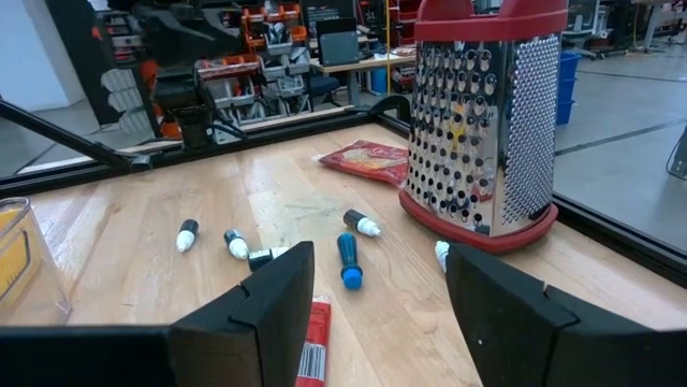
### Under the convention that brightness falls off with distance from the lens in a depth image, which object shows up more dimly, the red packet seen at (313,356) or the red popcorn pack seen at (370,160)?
the red popcorn pack

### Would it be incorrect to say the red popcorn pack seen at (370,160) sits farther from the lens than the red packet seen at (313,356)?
no

